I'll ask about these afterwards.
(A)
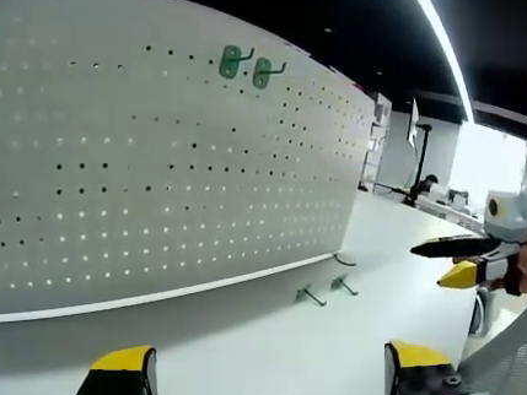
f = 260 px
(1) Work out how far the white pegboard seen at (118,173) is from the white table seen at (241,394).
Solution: around 257 mm
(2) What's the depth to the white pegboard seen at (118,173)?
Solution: around 246 mm
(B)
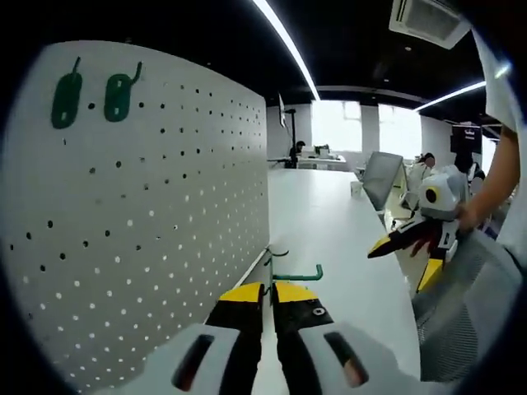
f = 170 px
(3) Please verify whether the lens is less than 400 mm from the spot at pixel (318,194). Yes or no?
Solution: no
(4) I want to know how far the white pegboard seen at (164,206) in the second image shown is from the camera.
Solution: around 158 mm
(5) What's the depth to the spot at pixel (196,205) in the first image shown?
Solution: around 321 mm
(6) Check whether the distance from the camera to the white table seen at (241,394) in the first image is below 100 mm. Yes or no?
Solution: no
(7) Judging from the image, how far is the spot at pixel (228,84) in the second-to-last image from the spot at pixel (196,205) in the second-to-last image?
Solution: around 158 mm
